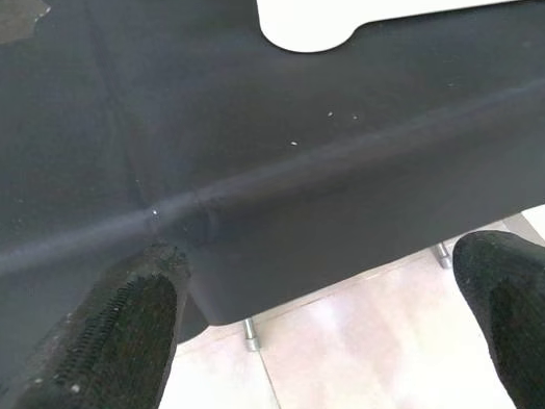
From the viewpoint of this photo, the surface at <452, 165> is 225mm away.
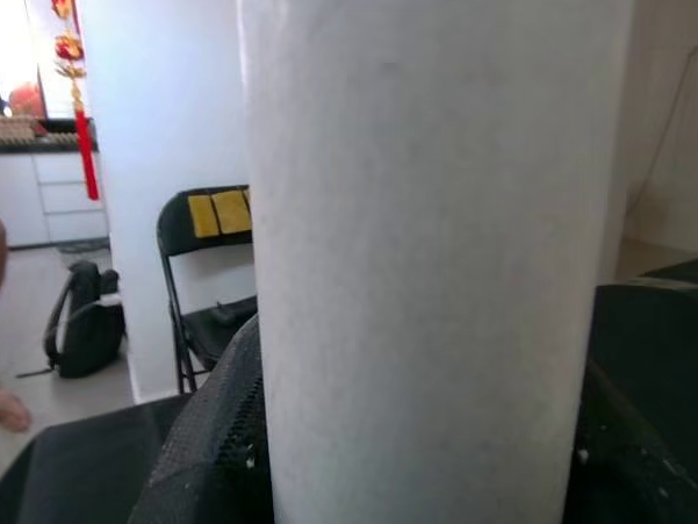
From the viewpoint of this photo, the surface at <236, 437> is 60mm away.
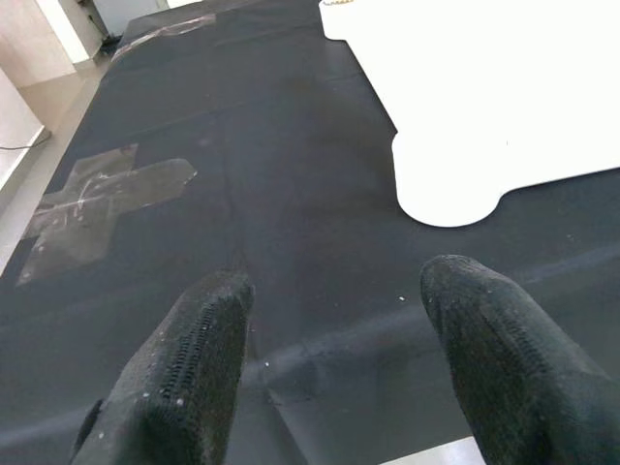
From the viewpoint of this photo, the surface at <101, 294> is 263mm away.
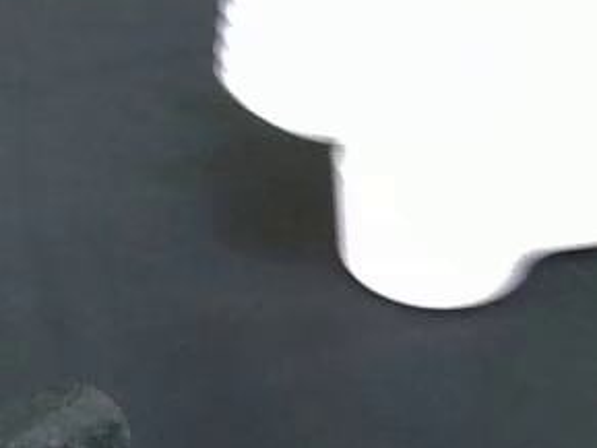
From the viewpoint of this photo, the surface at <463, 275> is 250mm away.
